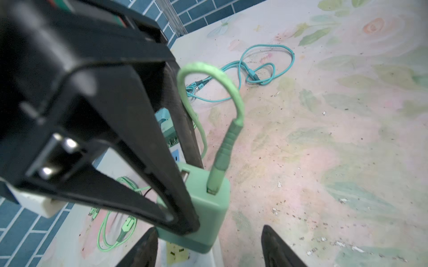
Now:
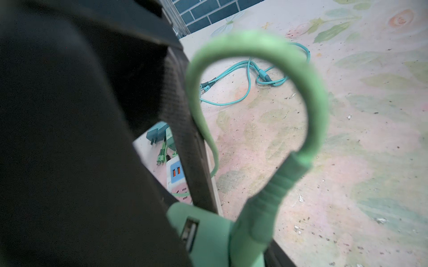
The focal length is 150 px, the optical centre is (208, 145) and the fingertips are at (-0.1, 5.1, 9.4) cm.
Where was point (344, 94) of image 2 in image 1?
[321, 92]
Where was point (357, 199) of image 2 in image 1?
[325, 183]
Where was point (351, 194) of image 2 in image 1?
[321, 179]
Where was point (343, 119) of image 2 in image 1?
[319, 114]
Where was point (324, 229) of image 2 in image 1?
[297, 209]
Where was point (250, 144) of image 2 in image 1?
[238, 138]
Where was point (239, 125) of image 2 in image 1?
[229, 120]
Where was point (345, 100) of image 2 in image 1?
[322, 98]
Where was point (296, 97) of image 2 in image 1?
[280, 95]
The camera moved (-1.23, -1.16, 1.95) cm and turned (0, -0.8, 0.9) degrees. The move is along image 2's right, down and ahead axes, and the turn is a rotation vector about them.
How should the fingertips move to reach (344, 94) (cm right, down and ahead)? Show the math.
Same point in image 1: (321, 92)
Lens distortion: small
Corrected for the turn = (321, 92) rotated by (0, 0.8, -0.9) degrees = (323, 90)
Disparity in x = 323 - 344 = -21 px
Pixels from centre = 323 - 208 = 115 px
Depth = (focal length * move right - pixels from centre * move ahead) / disparity = (150 * (-1.23) - 115 * 1.95) / (-21) = (-184.5 - 224.25) / (-21) = -408.75 / (-21) = 19.5 cm
Right of the camera ~ 17.7 cm
Down from the camera ~ -6.3 cm
From the fingertips = (right, down, depth) - fingertips = (17.7, -6.3, 19.5) - (-0.1, 5.1, 9.4) = (17.8, -11.4, 10.1) cm
Between the fingers? no
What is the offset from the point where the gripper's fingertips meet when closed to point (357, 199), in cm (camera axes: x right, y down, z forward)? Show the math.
Same point in image 1: (325, 183)
Lens distortion: small
Corrected for the turn = (325, 183) rotated by (0, 0.8, -0.9) degrees = (329, 182)
Disparity in x = 329 - 357 = -28 px
Pixels from centre = 329 - 208 = 121 px
Depth = (focal length * move right - pixels from centre * move ahead) / disparity = (150 * (-1.23) - 121 * 1.95) / (-28) = (-184.5 - 235.95) / (-28) = -420.45 / (-28) = 15.0 cm
Right of the camera ~ 15.0 cm
Down from the camera ~ 5.0 cm
From the fingertips = (right, down, depth) - fingertips = (15.0, 5.0, 15.0) - (-0.1, 5.1, 9.4) = (15.1, -0.1, 5.6) cm
Between the fingers? no
